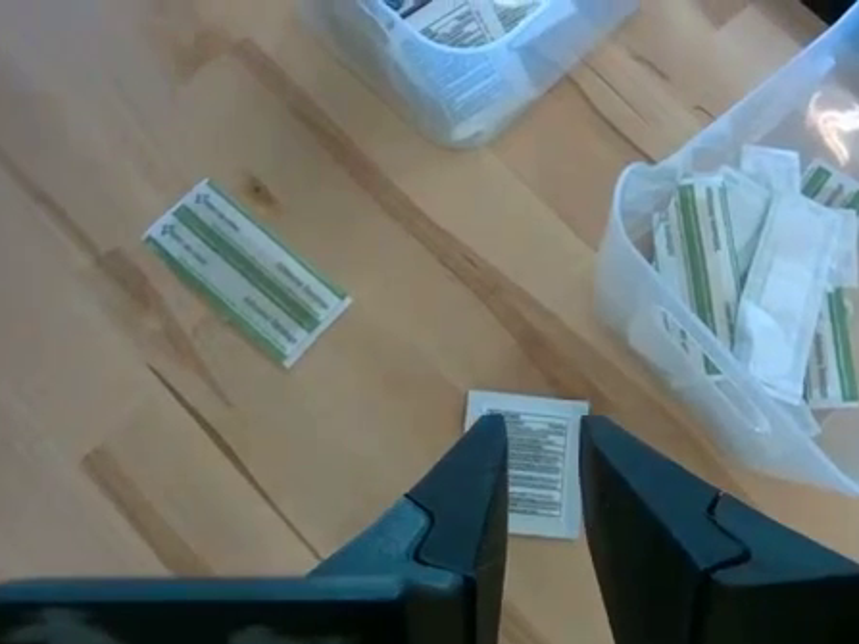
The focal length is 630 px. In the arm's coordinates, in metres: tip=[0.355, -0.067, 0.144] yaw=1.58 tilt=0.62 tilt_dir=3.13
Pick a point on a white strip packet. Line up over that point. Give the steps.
White strip packet: at (542, 420)
Where the gripper would land: (517, 481)
Offset right in the picture ~ 0.010 m
Offset up in the picture ~ 0.025 m
Picture right, in the arm's axes = (cos(yaw), sin(yaw)) = (cos(1.58), sin(1.58)) = (-0.009, 1.000)
Picture up, in the arm's axes = (-sin(yaw), cos(yaw)) = (-1.000, -0.009)
Move = offset right * picture right + offset up * picture up = 0.010 * (-0.009, 1.000) + 0.025 * (-1.000, -0.009) = (-0.025, 0.010) m
Goal = tip + move = (0.355, -0.067) + (-0.025, 0.010) = (0.330, -0.057) m
Distance to move = sqrt((-0.025)**2 + 0.010**2) = 0.027 m
Lined up to begin with (within 0.02 m)? 0.027 >= 0.02, so no
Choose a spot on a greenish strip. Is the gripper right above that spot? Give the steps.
Greenish strip: at (302, 316)
Where the gripper would land: (517, 481)
Offset right in the picture ~ -0.092 m
Offset up in the picture ~ 0.068 m
Picture right, in the arm's axes = (cos(yaw), sin(yaw)) = (cos(1.58), sin(1.58)) = (-0.009, 1.000)
Picture up, in the arm's axes = (-sin(yaw), cos(yaw)) = (-1.000, -0.009)
Move = offset right * picture right + offset up * picture up = -0.092 * (-0.009, 1.000) + 0.068 * (-1.000, -0.009) = (-0.067, -0.093) m
Goal = tip + move = (0.355, -0.067) + (-0.067, -0.093) = (0.288, -0.160) m
Distance to move = sqrt((-0.067)**2 + (-0.093)**2) = 0.115 m
Lined up (within 0.02 m)? 0.115 >= 0.02, so no
